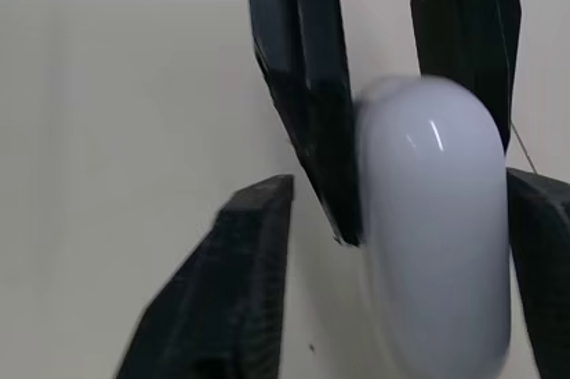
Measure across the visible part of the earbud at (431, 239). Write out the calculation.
Physical span: about 2.4 cm
Edges: (363, 244), (507, 234)
Apparent span = sqrt((507 - 363)^2 + (244 - 234)^2) = 144 px
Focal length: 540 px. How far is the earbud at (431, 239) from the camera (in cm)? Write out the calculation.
Distance = focal length * physical span / apparent span = 540 * 2.4 / 144 = 9.0 cm
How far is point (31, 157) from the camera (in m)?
0.219
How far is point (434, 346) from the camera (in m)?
0.083
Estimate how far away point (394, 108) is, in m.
0.088
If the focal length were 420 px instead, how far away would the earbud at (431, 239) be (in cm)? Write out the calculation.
Distance = focal length * physical span / apparent span = 420 * 2.4 / 144 = 7.0 cm
